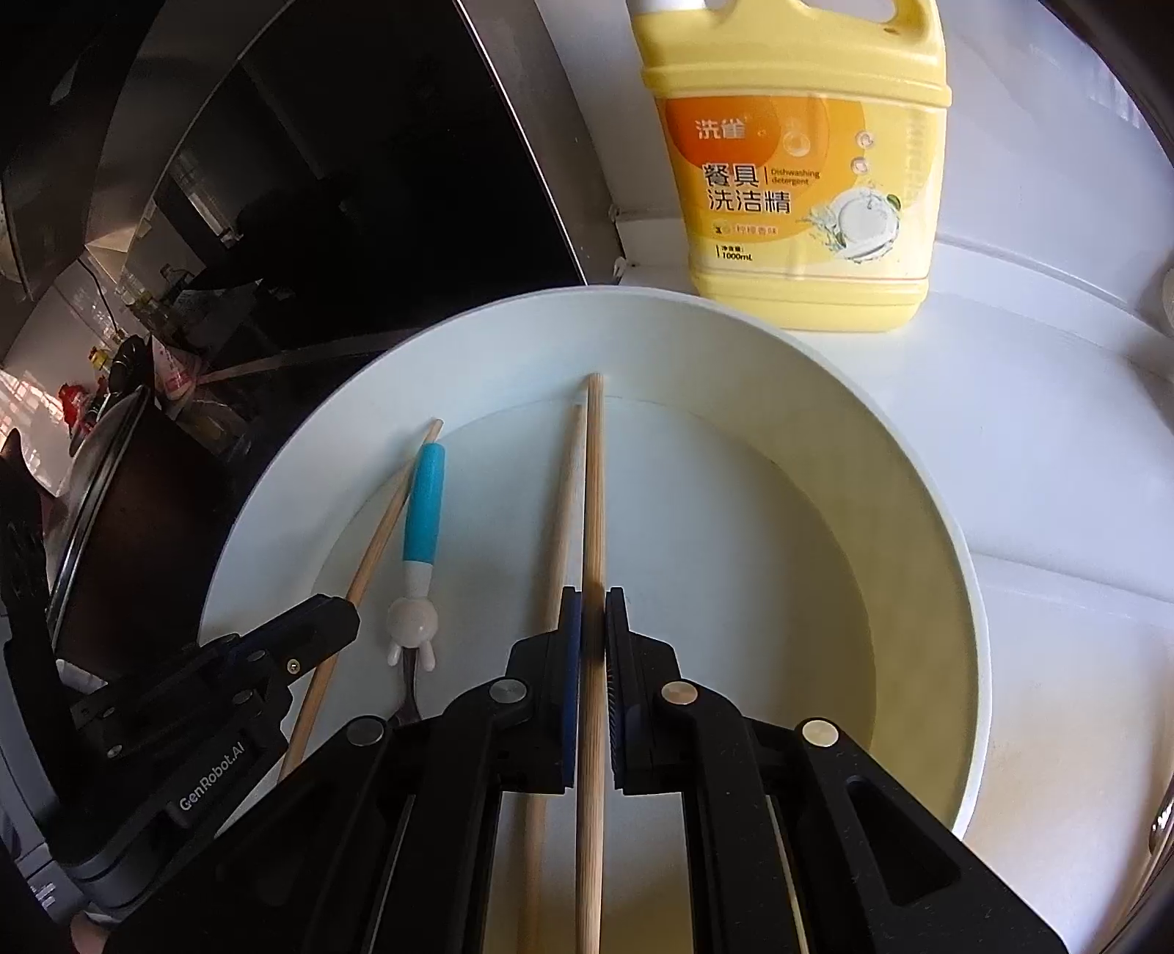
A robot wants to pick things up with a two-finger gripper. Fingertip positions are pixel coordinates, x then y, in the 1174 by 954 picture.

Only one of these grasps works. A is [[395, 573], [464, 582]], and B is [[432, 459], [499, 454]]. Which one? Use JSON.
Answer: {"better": "A", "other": "off_balance"}

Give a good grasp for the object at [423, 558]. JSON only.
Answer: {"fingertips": [[396, 556], [459, 554]]}

